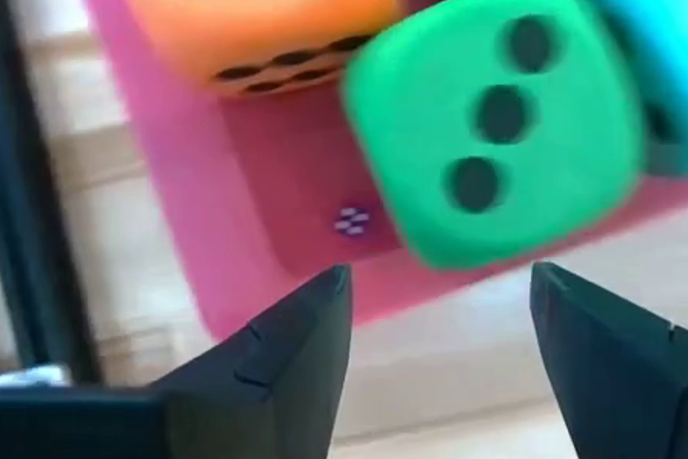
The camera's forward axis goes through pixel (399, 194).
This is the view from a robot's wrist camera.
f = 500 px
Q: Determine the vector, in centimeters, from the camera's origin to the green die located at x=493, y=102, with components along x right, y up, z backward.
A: (2.7, 2.6, -14.3)
